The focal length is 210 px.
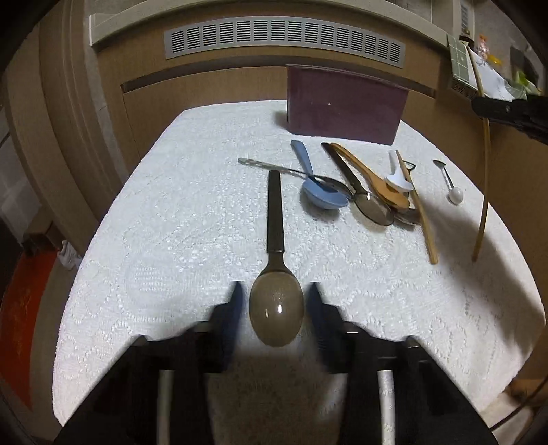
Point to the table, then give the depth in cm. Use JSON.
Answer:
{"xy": [200, 200], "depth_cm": 18.5}

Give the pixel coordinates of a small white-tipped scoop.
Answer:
(450, 183)

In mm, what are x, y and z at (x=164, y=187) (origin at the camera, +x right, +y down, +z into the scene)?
(-118, -46, 199)

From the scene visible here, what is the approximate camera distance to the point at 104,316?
0.104 m

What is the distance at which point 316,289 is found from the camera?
114mm

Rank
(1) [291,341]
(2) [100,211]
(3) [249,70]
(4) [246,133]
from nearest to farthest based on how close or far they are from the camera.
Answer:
(1) [291,341] → (4) [246,133] → (3) [249,70] → (2) [100,211]

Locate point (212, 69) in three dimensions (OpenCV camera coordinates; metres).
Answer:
(-0.146, -0.378, 0.367)

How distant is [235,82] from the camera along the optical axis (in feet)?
1.301

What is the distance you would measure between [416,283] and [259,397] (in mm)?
131

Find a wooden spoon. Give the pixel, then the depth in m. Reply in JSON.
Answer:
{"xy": [377, 181], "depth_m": 0.200}

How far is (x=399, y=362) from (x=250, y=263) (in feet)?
0.356

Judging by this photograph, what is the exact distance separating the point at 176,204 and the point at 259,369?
0.155 meters

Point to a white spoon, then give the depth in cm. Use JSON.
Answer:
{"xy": [397, 175], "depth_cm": 22.1}

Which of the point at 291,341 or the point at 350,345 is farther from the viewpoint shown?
the point at 291,341

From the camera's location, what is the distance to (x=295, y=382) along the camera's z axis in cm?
9.0

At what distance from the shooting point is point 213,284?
129 millimetres

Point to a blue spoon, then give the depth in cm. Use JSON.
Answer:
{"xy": [317, 185], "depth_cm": 18.9}

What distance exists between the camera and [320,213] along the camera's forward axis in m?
0.176

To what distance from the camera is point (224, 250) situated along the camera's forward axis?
5.82 inches

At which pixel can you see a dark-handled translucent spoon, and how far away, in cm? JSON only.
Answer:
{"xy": [276, 246], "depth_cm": 15.0}

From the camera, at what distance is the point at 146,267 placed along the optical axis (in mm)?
134

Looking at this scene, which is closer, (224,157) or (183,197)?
(183,197)

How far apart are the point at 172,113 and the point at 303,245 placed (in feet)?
1.637
